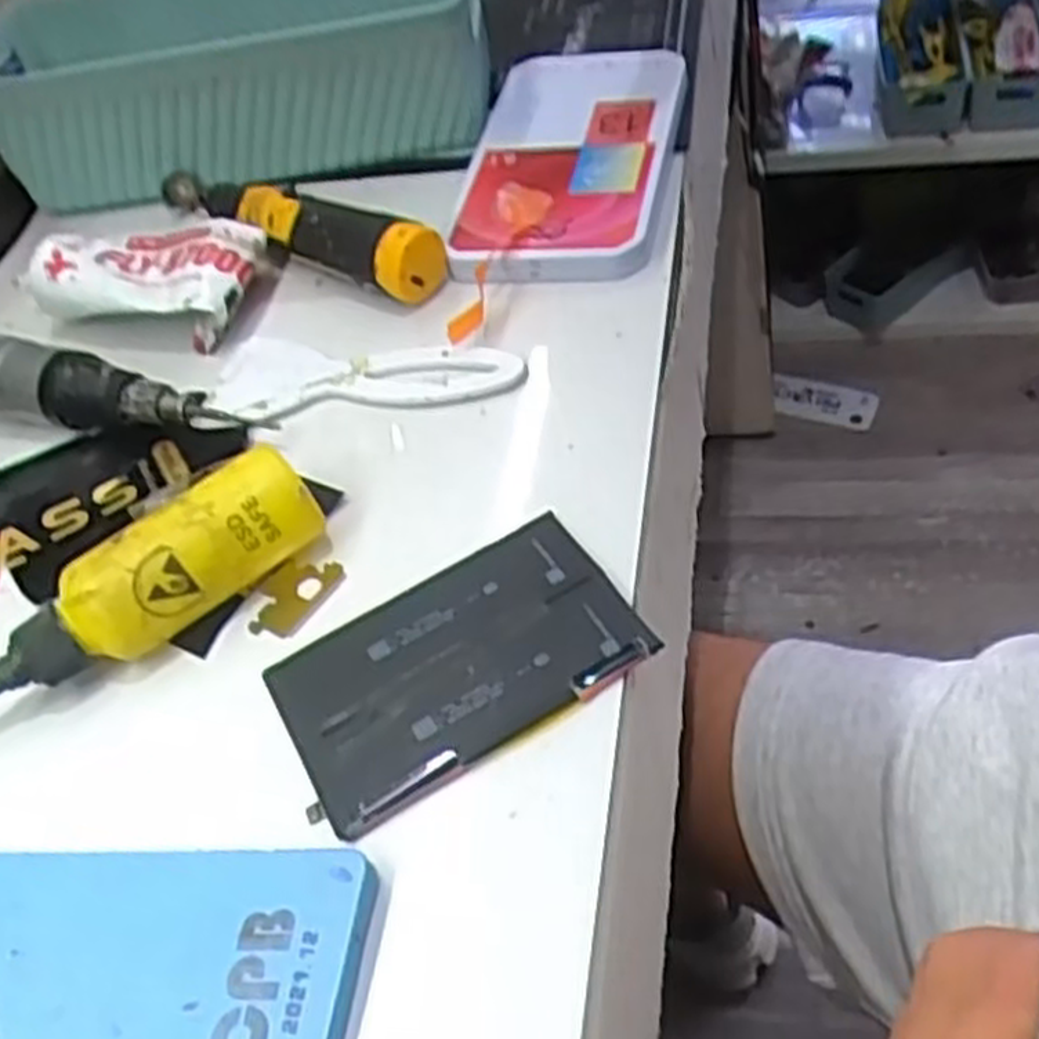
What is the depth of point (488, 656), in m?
0.327
